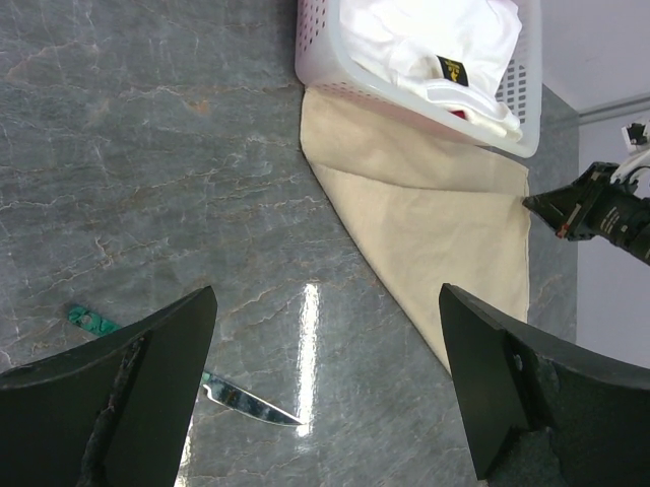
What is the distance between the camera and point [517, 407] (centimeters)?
Point [517, 407] sits 8.7 centimeters from the camera.
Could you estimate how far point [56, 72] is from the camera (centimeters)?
Point [56, 72] appears at a camera distance of 26.9 centimeters.
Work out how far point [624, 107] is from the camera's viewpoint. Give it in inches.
The distance from the camera to point [624, 107] is 33.0 inches.
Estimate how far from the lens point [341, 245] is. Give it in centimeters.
The distance from the camera to point [341, 245] is 42.9 centimeters.
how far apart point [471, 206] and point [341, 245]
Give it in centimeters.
A string stretched from point [471, 206] to point [341, 245] would measure 25.6 centimeters.
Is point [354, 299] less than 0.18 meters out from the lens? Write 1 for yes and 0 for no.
0
